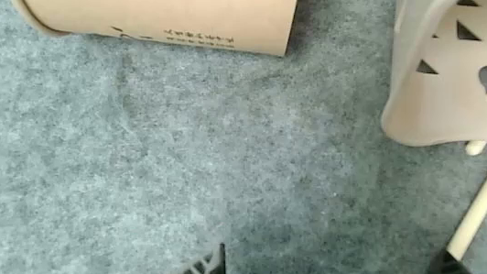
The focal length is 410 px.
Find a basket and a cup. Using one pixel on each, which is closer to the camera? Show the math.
Basket: at (470, 55), depth ≈ 14.8 cm
Cup: at (160, 1), depth ≈ 12.2 cm
Depths: 12.2 < 14.8
Answer: cup
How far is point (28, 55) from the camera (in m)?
0.156
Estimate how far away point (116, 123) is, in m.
0.150
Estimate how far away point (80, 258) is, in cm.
14.2
